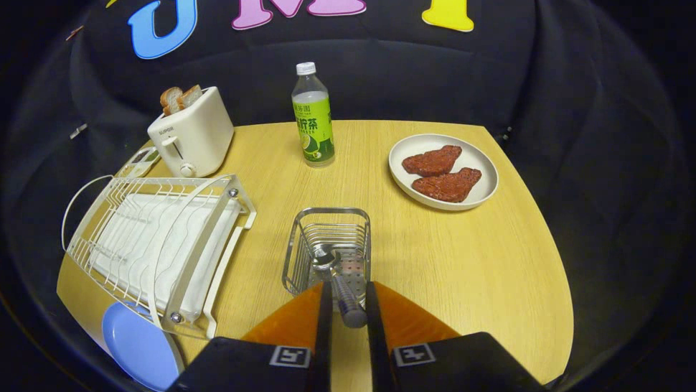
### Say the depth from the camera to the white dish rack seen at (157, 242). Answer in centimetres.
About 29.2 cm

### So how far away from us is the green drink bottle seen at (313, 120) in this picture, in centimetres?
About 35.5 cm

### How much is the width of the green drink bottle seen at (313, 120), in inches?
About 2.3 in

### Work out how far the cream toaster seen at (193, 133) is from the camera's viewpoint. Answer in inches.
About 13.8 in

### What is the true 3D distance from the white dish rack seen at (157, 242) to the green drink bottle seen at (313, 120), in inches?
About 14.2 in

